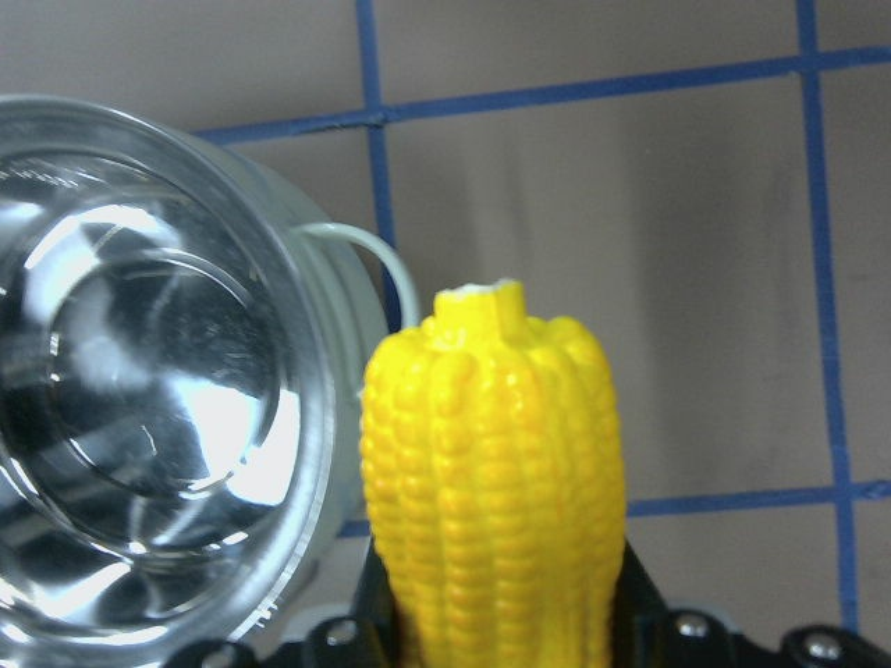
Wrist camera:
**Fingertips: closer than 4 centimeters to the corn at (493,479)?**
nope

